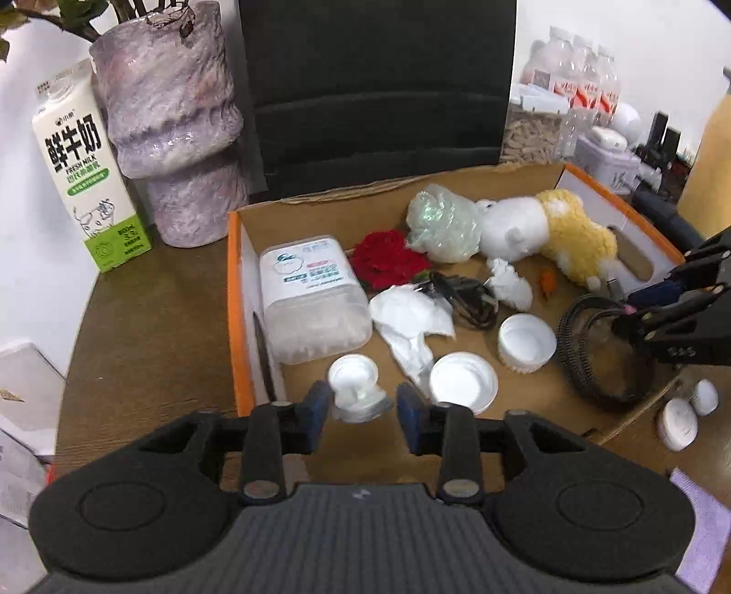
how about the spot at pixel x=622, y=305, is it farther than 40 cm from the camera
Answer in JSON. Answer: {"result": false}
